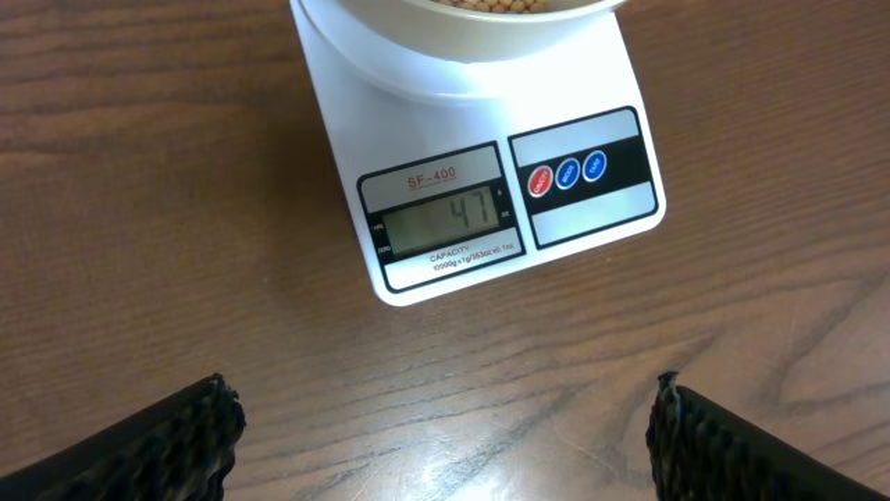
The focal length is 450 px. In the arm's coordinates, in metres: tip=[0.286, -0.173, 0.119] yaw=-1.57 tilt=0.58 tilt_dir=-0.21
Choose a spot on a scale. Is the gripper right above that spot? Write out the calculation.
Scale: at (495, 152)
Going straight down, the gripper lands at: (409, 349)
Offset right in the image ≈ 0.037 m
Offset up in the image ≈ 0.092 m
Image right, in the arm's axes = (cos(yaw), sin(yaw)) = (cos(-1.57), sin(-1.57)) = (0.001, -1.000)
Image up, in the arm's axes = (-sin(yaw), cos(yaw)) = (1.000, 0.001)
Move = offset right × image right + offset up × image up = 0.037 × (0.001, -1.000) + 0.092 × (1.000, 0.001) = (0.092, -0.037) m
Target = tip + move = (0.286, -0.173) + (0.092, -0.037) = (0.378, -0.210) m
Distance to move = √(0.092² + (-0.037)²) = 0.099 m
Lined up (within 0.02 m)? 0.099 ≥ 0.02, so no
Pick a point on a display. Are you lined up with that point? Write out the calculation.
Display: at (455, 216)
Going straight down, the gripper lands at: (409, 349)
Offset right in the image ≈ 0.019 m
Offset up in the image ≈ 0.062 m
Image right, in the arm's axes = (cos(yaw), sin(yaw)) = (cos(-1.57), sin(-1.57)) = (0.001, -1.000)
Image up, in the arm's axes = (-sin(yaw), cos(yaw)) = (1.000, 0.001)
Move = offset right × image right + offset up × image up = 0.019 × (0.001, -1.000) + 0.062 × (1.000, 0.001) = (0.062, -0.019) m
Target = tip + move = (0.286, -0.173) + (0.062, -0.019) = (0.348, -0.192) m
Distance to move = √(0.062² + (-0.019)²) = 0.065 m
Lined up (within 0.02 m)? 0.065 ≥ 0.02, so no
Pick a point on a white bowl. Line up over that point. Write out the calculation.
White bowl: at (452, 34)
Going straight down, the gripper lands at: (409, 349)
Offset right in the image ≈ 0.006 m
Offset up in the image ≈ 0.106 m
Image right, in the arm's axes = (cos(yaw), sin(yaw)) = (cos(-1.57), sin(-1.57)) = (0.001, -1.000)
Image up, in the arm's axes = (-sin(yaw), cos(yaw)) = (1.000, 0.001)
Move = offset right × image right + offset up × image up = 0.006 × (0.001, -1.000) + 0.106 × (1.000, 0.001) = (0.106, -0.006) m
Target = tip + move = (0.286, -0.173) + (0.106, -0.006) = (0.392, -0.179) m
Distance to move = √(0.106² + (-0.006)²) = 0.106 m
Lined up before the move (within 0.02 m)? 0.106 ≥ 0.02, so no
